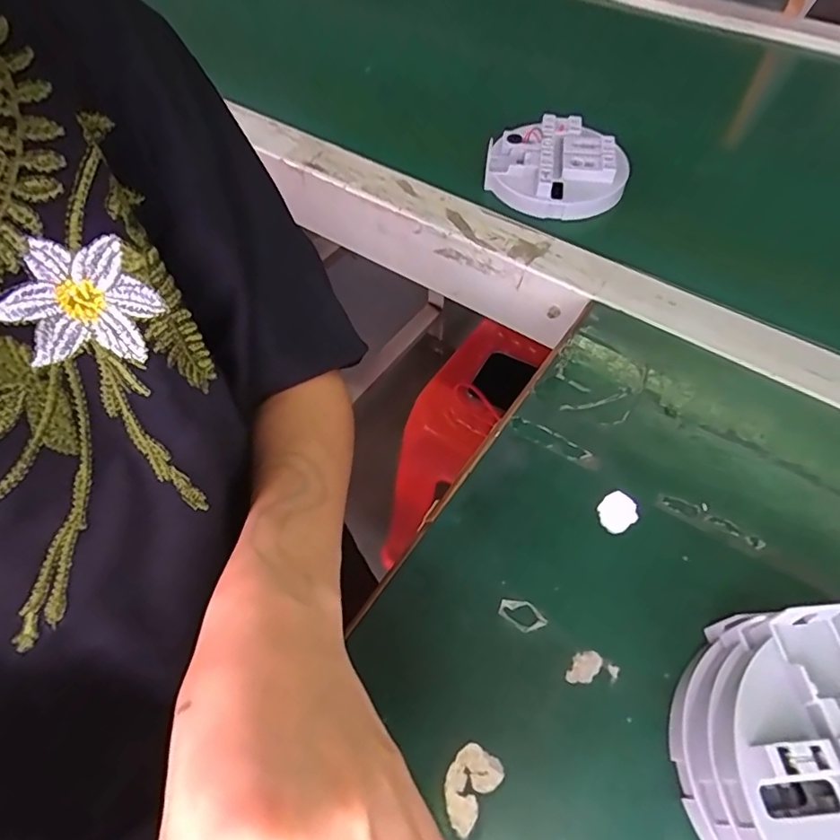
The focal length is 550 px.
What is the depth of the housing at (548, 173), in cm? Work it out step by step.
Edges: (485, 167), (629, 167)
True span ~ 10.9 cm
Span in the image = 629 - 485 = 144 px
Depth = focal length * true span / span in the image = 550 * 10.9 / 144 = 41.6 cm
